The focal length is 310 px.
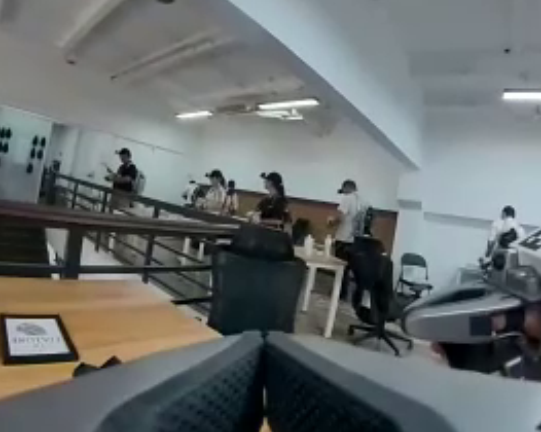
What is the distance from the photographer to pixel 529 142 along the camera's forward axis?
3.732 meters

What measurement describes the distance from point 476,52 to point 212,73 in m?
4.174

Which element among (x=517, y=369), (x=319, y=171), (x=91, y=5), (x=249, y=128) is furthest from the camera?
(x=249, y=128)

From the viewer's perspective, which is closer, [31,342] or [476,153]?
[31,342]

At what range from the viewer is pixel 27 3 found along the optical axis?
351.1cm

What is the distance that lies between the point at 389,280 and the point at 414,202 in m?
2.642

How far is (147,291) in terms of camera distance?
1088mm

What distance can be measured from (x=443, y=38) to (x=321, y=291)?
366.8 centimetres

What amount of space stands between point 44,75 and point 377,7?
613.7cm

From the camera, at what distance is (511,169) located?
3901 mm

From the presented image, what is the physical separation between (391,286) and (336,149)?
3.447m

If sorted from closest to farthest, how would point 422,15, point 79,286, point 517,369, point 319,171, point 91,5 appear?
point 517,369
point 79,286
point 422,15
point 91,5
point 319,171

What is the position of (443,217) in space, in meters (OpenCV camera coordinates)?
(2.673, 0.052, 4.495)

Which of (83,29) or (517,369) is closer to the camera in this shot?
(517,369)

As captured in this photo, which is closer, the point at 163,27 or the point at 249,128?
the point at 163,27

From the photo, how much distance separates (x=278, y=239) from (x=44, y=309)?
1.165m

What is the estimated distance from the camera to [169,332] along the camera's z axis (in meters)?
0.814

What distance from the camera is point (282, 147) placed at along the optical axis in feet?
19.542

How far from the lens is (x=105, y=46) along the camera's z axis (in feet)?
15.440

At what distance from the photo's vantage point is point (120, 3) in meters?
3.416

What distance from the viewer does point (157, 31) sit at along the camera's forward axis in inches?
164.23

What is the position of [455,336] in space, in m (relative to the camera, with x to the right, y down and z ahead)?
(0.158, 0.105, 0.240)

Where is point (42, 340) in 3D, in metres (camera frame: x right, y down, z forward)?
(-0.486, 0.280, 0.558)
